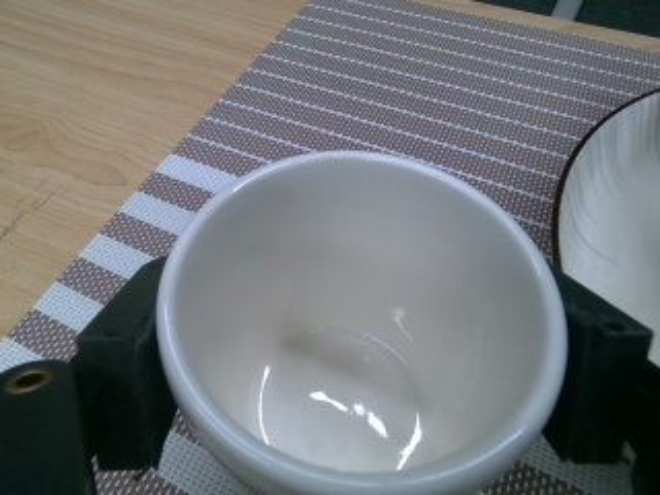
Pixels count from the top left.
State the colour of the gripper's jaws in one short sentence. The gripper's jaws are black.
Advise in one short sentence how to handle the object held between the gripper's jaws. Grip it gently but firmly on opposite sides and keep it level, as it could break if dropped.
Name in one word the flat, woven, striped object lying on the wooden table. Placemat
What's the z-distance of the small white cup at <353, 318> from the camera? 0.114 m.
